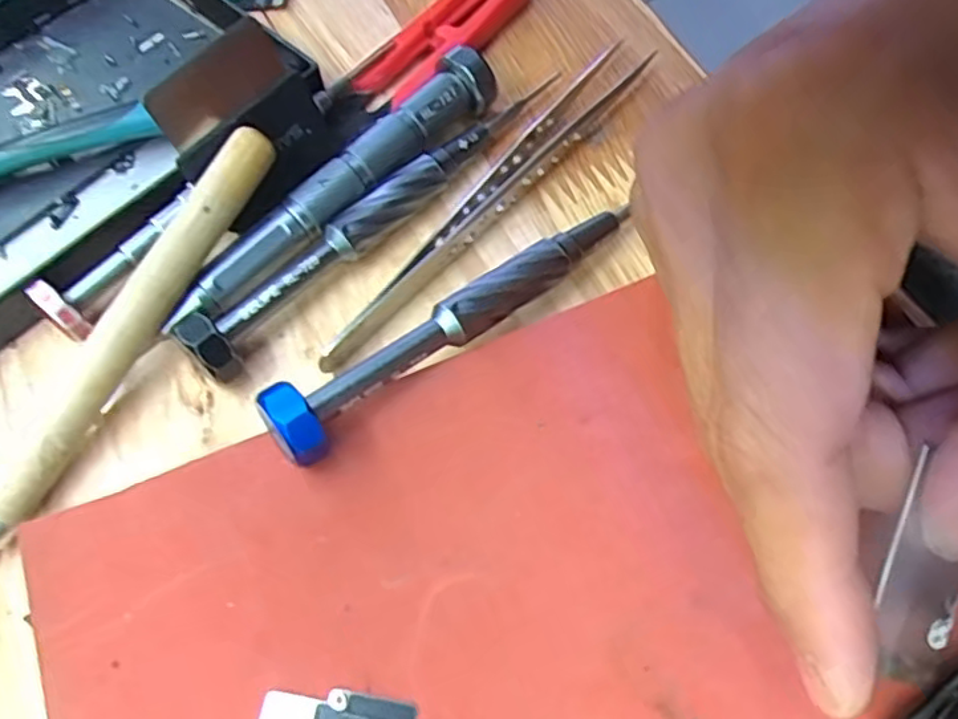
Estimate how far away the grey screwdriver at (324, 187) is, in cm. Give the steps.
Edge pixels: (168, 331), (480, 54)
Real size across the view ~ 10.7 cm
Size in the image = sqrt((480 - 168)**2 + (331 - 54)**2) = 417 px
Focal length ~ 740 px
Distance = focal length * real size / size in the image = 740 * 10.7 / 417 = 19.0 cm
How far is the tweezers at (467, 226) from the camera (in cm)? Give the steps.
Edge pixels: (329, 372), (651, 52)
Real size across the view ~ 12.0 cm
Size in the image = sqrt((651 - 329)**2 + (372 - 52)**2) = 454 px
Distance = focal length * real size / size in the image = 740 * 12.0 / 454 = 19.6 cm
